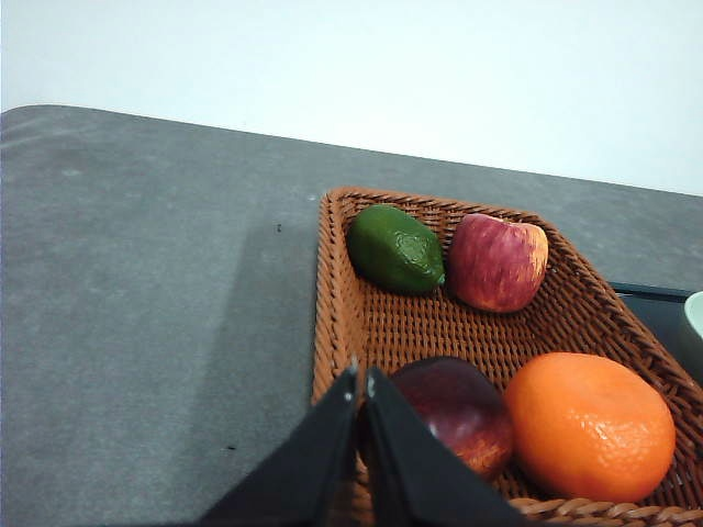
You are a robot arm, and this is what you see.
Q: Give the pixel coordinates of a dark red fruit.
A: (457,408)
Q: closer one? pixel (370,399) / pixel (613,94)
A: pixel (370,399)
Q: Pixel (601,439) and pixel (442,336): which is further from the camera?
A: pixel (442,336)
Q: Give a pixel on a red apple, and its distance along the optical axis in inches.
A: (499,261), 13.5 in
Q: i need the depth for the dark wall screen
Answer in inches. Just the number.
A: no dark wall screen visible
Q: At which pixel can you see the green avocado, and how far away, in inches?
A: (395,249), 14.0 in
